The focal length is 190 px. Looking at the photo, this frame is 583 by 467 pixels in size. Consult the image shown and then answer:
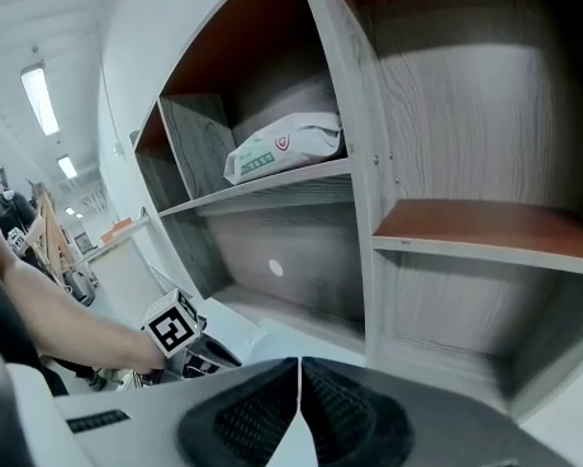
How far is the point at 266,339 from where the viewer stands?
16.23 inches

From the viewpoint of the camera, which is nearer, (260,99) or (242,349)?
(260,99)

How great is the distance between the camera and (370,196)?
0.495 feet

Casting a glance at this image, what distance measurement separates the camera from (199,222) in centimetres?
63.5

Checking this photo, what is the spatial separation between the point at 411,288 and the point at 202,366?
36.6 centimetres

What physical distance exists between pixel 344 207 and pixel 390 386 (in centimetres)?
27.8

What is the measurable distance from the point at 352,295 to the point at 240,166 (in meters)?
0.314

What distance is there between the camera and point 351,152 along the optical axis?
139 mm

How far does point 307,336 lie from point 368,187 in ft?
1.205

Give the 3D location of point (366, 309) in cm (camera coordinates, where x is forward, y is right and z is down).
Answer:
(18.9, 8.2, 8.1)

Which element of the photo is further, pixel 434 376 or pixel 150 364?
pixel 434 376

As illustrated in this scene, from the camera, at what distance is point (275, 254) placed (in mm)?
477

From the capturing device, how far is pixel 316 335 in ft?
1.288

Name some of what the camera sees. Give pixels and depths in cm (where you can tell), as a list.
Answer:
- red-brown shelf board (497, 232)
- white bag (281, 147): 19.9 cm

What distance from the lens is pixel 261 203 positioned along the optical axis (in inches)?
16.03

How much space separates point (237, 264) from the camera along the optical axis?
2.067ft

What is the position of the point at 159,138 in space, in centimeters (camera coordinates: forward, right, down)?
(47.7, -38.0, -28.3)

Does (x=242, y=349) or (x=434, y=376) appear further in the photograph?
(x=242, y=349)
